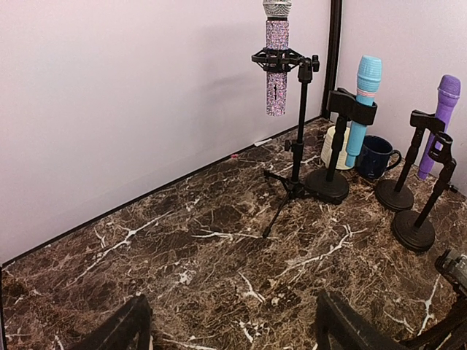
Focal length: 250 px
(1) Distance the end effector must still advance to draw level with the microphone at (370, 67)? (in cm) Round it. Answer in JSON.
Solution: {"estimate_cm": 33}
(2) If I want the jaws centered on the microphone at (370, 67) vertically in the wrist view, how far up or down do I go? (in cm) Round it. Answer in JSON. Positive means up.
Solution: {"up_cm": 11}
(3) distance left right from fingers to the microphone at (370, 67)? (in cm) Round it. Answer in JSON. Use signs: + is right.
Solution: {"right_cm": 24}
